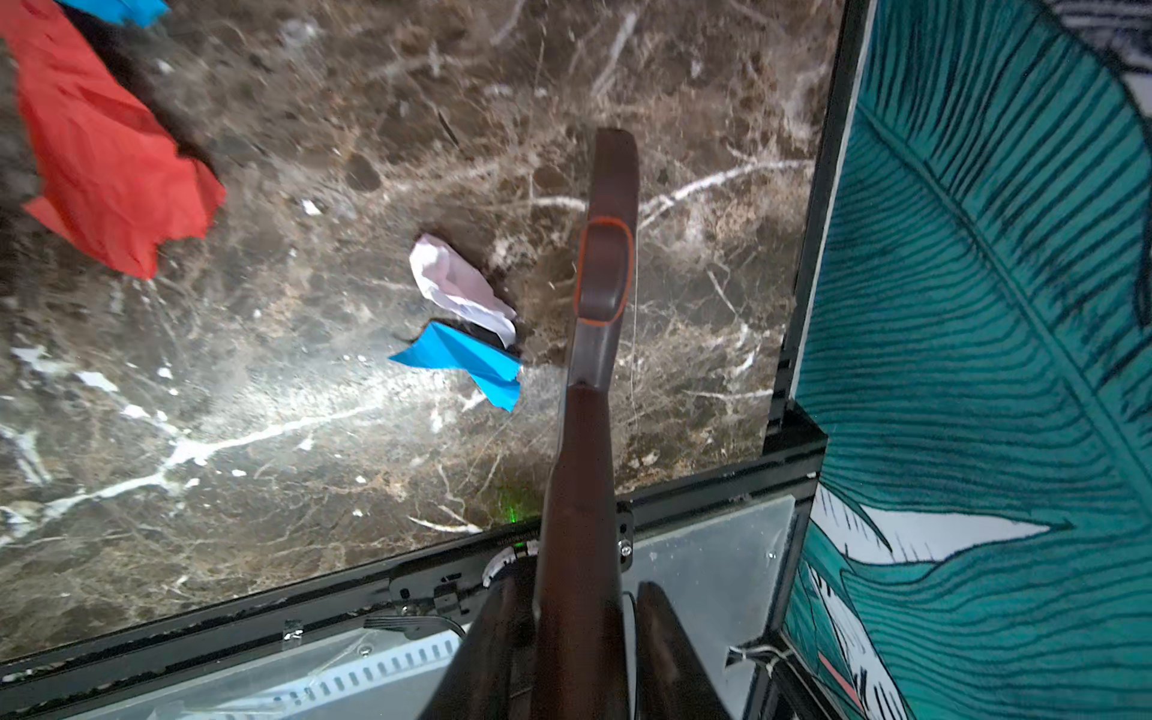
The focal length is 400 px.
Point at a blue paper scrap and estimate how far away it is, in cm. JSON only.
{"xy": [441, 348], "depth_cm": 25.1}
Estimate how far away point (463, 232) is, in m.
0.230
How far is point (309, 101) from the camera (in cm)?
18.9
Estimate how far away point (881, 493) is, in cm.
35.4
